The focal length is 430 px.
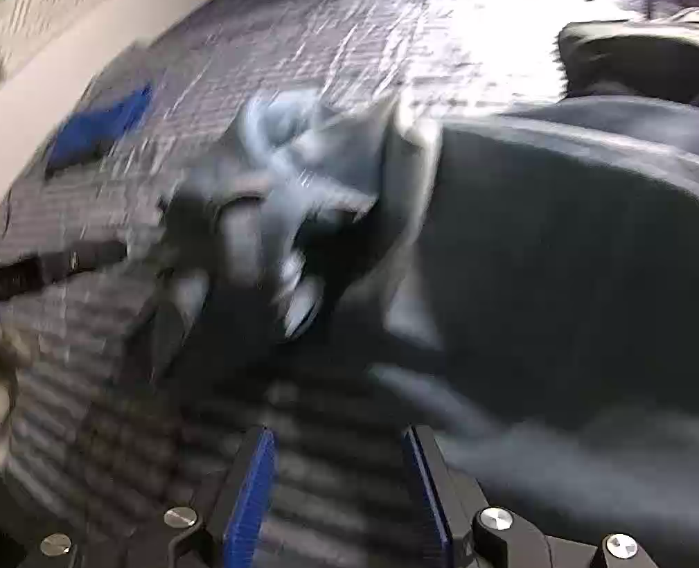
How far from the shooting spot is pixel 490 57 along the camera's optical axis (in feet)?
1.305

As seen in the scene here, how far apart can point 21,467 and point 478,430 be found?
0.368 meters

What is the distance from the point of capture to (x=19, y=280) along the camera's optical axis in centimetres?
15.6

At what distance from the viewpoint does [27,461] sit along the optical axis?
0.861 feet

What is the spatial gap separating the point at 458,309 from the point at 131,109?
0.622 m

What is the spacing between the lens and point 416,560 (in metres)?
0.148

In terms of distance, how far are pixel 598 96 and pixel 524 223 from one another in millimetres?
111

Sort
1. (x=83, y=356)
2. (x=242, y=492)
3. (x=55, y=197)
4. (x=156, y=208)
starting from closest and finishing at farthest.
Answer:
(x=242, y=492) < (x=83, y=356) < (x=156, y=208) < (x=55, y=197)

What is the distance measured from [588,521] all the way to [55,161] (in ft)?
2.616

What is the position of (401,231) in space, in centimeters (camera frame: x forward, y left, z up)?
(21.2, -2.6, 2.6)

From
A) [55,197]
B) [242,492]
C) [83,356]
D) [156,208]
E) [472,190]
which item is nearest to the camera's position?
[242,492]

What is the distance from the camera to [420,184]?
0.695 ft

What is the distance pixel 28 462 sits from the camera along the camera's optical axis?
0.861 feet

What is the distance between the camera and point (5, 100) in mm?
629

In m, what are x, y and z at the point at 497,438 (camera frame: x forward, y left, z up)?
(0.160, -0.062, -0.063)

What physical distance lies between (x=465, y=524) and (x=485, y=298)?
0.138 m

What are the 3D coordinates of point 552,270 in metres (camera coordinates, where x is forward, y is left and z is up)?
(0.175, -0.091, 0.007)

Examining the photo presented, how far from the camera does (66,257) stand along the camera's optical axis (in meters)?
0.182

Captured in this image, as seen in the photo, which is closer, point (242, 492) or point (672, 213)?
point (242, 492)

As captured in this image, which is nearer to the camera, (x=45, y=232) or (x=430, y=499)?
(x=430, y=499)

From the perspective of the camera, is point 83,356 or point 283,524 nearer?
point 283,524

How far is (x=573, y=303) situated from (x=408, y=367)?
8.4cm

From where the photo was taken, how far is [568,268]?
0.170 meters
